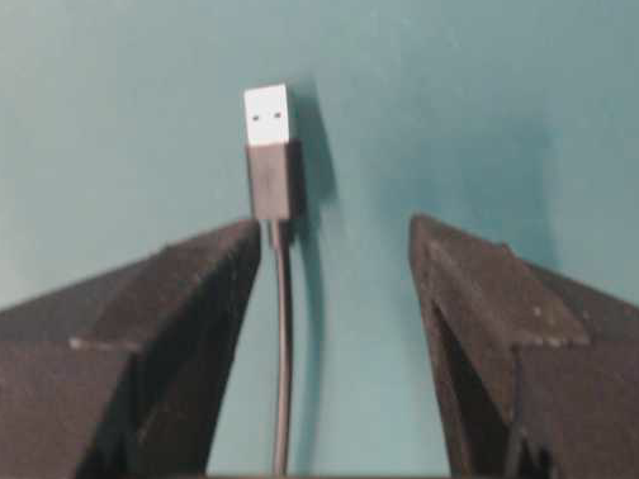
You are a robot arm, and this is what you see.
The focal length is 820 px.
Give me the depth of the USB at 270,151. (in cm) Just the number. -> 19.8
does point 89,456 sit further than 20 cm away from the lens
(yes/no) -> No.
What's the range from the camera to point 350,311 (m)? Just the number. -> 0.205
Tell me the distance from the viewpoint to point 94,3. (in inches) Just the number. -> 8.4
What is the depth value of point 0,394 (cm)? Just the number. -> 8.1
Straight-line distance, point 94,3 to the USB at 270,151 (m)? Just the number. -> 0.063
